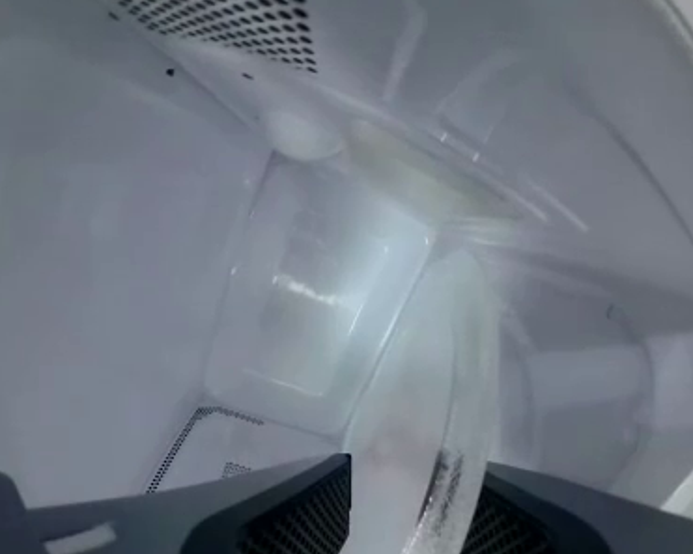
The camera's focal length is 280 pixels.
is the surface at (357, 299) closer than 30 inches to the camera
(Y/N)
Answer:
Y
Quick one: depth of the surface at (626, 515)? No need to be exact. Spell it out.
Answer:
One inch
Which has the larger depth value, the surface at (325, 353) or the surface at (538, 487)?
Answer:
The surface at (325, 353)
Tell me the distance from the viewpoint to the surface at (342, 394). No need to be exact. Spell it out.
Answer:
Thirteen inches
